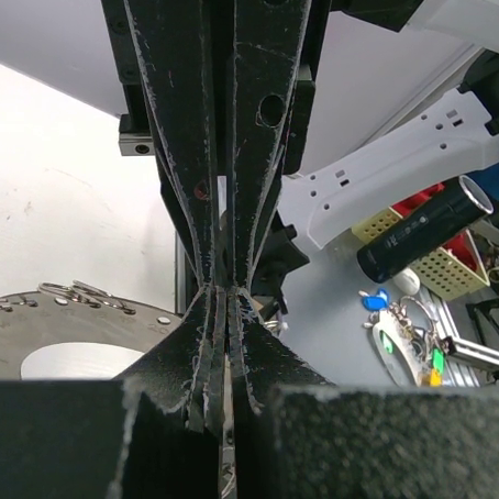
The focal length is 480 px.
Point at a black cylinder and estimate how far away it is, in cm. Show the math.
Pixel: (457, 207)
Opposite edges: (362, 268), (480, 189)
Size in pixels = sqrt((480 - 362)^2 + (268 - 189)^2) = 142 px
Real size: about 21.0 cm
Depth = focal length * real size / size in pixels = 480 * 21.0 / 142 = 71.0 cm
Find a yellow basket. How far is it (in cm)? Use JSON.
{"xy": [441, 270], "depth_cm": 84.7}
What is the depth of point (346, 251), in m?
0.789
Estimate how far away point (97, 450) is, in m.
0.031
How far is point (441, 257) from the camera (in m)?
0.822
